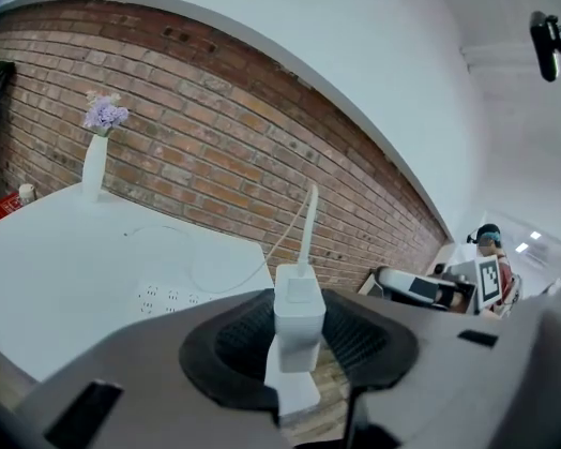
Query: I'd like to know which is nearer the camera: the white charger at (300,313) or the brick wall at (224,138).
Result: Looking at the white charger at (300,313) and the brick wall at (224,138), the camera sits closer to the white charger.
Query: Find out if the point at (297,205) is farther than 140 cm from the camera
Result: No
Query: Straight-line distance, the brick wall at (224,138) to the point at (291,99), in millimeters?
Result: A string stretched from the brick wall at (224,138) to the point at (291,99) would measure 306 mm.
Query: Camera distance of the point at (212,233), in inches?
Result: The point at (212,233) has a depth from the camera of 25.3 in.
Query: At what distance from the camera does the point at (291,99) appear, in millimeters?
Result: The camera is separated from the point at (291,99) by 528 mm.
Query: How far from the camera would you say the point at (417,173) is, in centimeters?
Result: The point at (417,173) has a depth from the camera of 70.6 cm.
